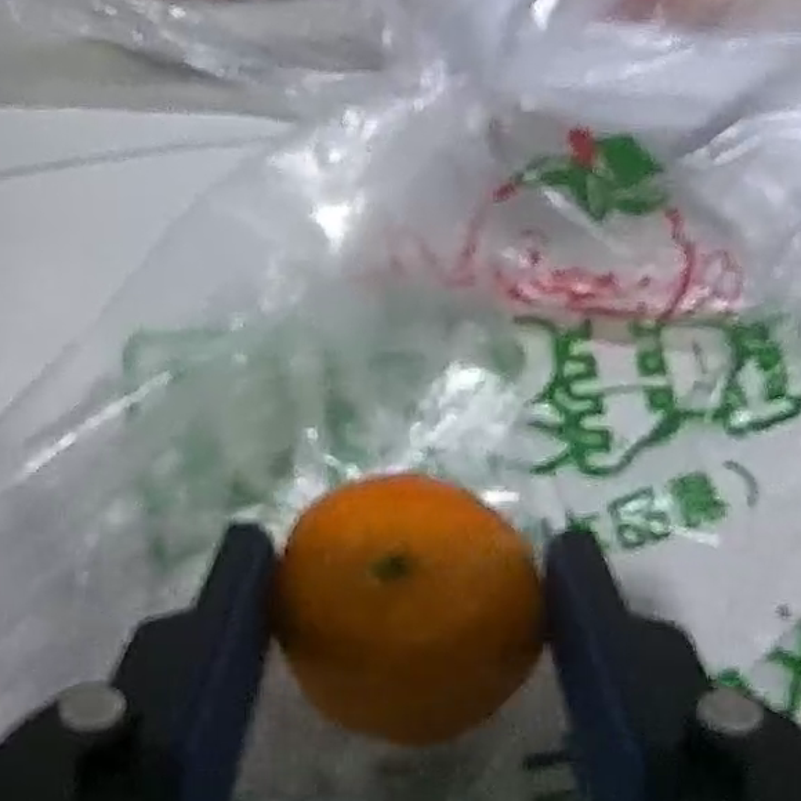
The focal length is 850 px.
Input: Let me know whether the small orange at column 406, row 593 exceeds 70 millimeters in width. Reply YES or NO.
Output: NO
